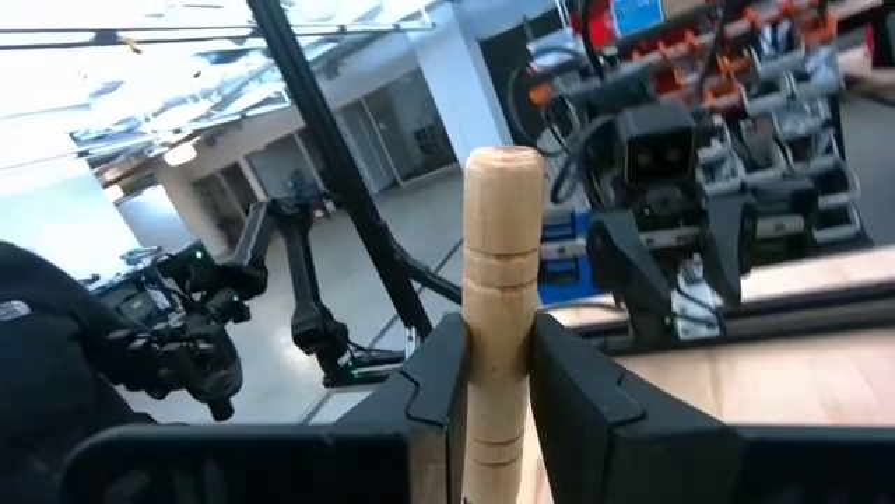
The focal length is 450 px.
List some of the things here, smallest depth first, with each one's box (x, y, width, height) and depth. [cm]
- blue storage bin: [538, 211, 65, 94], 34.6 cm
- orange clamp: [800, 14, 38, 34], 166.5 cm
- orange clamp: [717, 56, 34, 20], 180.3 cm

